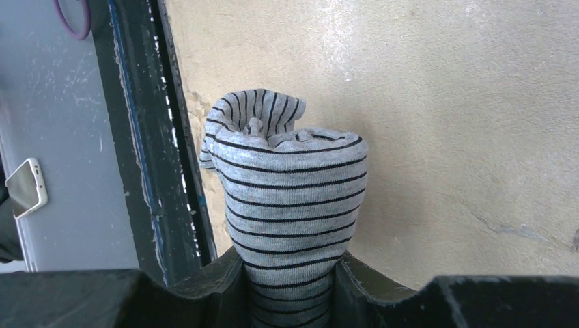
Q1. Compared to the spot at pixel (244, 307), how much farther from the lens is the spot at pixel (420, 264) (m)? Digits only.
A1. 0.076

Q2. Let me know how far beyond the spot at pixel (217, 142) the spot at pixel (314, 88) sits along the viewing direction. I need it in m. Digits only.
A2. 0.100

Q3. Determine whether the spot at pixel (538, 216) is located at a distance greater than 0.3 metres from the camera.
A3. No.

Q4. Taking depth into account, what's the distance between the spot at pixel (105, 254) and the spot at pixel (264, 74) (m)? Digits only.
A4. 0.344

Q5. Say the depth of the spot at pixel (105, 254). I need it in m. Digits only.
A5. 0.395

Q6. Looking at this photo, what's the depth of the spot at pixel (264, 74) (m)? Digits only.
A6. 0.222

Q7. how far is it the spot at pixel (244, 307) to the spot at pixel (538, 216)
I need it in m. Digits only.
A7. 0.144

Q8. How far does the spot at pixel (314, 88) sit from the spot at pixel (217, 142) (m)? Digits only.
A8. 0.117

